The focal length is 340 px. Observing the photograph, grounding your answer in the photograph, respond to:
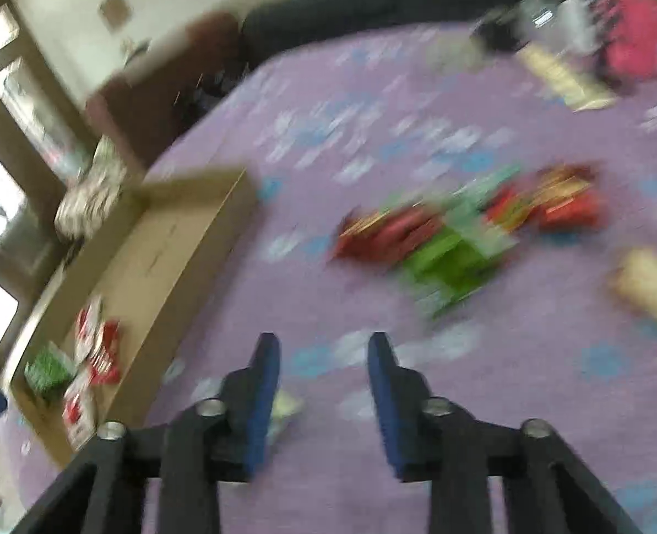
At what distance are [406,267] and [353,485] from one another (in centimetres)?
12.9

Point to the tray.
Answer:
[194, 234]

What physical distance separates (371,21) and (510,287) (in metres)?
1.403

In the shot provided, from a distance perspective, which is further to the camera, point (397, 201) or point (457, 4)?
point (457, 4)

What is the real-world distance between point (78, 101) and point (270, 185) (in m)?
3.447

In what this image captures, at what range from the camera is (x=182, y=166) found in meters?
0.421

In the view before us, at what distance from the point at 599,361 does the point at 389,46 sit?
54.6 centimetres

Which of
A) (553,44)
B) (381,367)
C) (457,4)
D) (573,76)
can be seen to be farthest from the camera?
(457,4)

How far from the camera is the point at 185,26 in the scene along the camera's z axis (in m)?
1.269

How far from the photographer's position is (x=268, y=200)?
0.306 meters

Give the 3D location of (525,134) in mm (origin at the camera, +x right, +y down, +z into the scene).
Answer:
(172, -113, 241)

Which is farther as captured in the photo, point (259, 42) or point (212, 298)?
point (259, 42)

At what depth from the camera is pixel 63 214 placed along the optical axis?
1.931 m

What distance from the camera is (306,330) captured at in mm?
206

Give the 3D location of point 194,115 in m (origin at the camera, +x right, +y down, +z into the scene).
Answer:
(-0.577, -0.646, 1.266)

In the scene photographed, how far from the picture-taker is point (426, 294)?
0.192 m

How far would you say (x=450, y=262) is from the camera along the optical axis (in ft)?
0.570

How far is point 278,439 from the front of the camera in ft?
0.546
